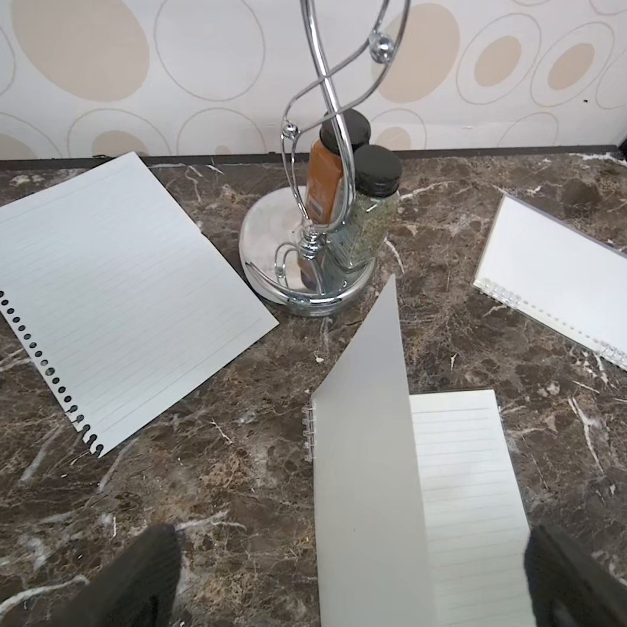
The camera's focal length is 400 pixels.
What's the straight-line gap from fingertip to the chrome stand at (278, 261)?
318 millimeters
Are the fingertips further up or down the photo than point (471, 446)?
down
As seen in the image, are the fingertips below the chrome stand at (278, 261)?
yes
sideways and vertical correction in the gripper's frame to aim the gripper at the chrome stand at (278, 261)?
69 millimeters to the left and 39 millimeters down
